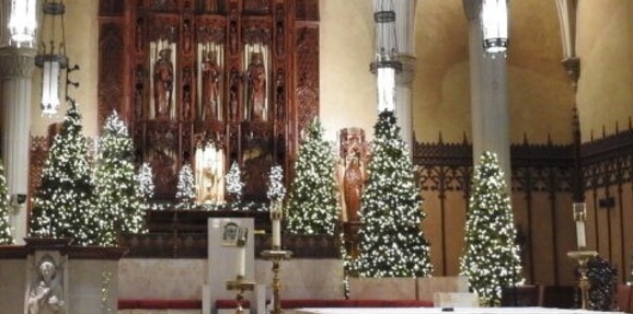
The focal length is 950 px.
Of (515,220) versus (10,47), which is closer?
(10,47)

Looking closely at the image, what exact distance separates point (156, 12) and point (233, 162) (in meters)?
4.79

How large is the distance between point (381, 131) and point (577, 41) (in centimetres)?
1166

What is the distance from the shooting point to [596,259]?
73.9ft

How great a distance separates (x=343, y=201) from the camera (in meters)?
24.7

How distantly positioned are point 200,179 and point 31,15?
1141cm

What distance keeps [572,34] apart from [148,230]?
44.9 feet

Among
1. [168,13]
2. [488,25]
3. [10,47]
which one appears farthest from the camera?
[168,13]

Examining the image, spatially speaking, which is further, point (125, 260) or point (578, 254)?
point (125, 260)

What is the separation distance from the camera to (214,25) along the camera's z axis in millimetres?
26604

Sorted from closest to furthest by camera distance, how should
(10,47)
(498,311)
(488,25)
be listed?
(498,311) < (488,25) < (10,47)

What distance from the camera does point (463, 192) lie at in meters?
27.4

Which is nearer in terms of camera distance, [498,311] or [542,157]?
[498,311]

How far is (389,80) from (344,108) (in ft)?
16.6

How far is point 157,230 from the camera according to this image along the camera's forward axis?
2299cm

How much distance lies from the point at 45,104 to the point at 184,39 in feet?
23.9

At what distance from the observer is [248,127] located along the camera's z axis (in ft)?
86.0

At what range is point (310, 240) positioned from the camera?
1821 cm

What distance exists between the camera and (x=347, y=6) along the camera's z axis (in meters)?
28.0

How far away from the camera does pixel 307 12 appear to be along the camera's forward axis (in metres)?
27.3

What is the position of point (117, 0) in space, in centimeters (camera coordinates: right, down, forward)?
(-563, -443, 2638)

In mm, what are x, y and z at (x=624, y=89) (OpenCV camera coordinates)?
(7969, -1764, 25578)

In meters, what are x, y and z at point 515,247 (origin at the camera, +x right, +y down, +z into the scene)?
(3.37, 1.56, 16.60)
